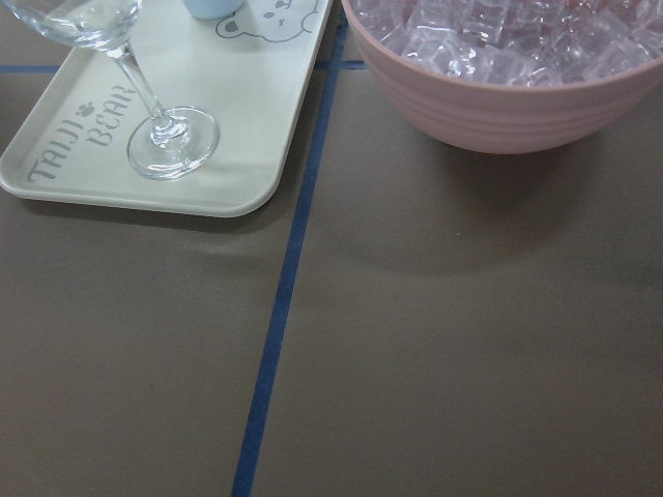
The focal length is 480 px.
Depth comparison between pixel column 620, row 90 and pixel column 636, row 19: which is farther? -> pixel column 636, row 19
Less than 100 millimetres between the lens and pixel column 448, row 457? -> No.
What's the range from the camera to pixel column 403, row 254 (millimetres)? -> 294
